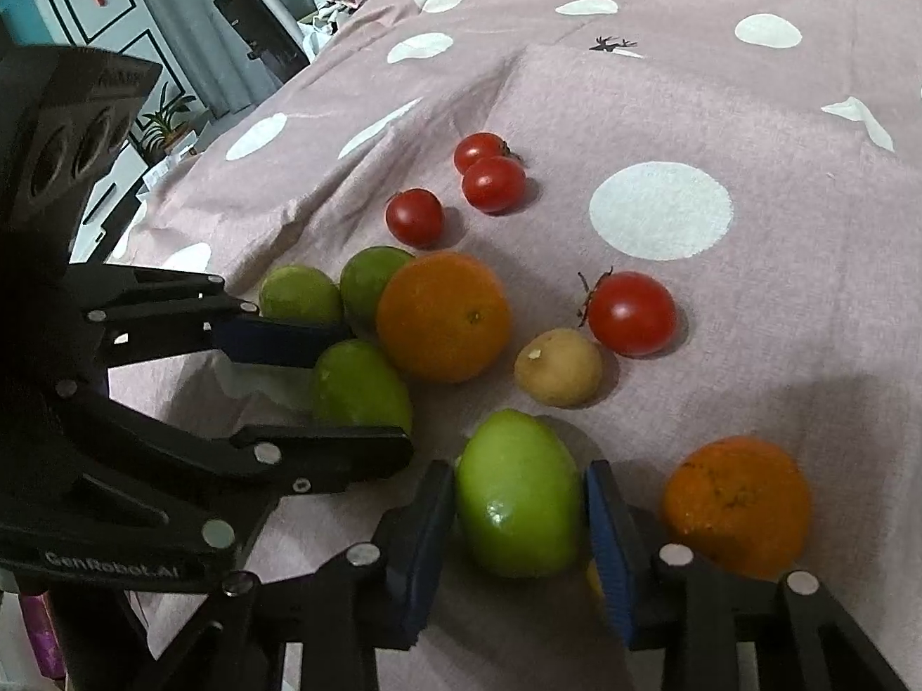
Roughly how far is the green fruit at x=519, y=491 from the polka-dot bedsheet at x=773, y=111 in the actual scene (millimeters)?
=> Around 233 mm, point to point.
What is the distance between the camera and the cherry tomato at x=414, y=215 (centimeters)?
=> I'd say 18.6 cm.
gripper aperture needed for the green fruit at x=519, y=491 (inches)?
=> About 1.3 in.
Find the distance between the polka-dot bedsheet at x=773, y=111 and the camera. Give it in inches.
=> It's 7.0 in away.
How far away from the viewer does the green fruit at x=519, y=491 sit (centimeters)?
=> The green fruit at x=519, y=491 sits about 10.4 cm away.
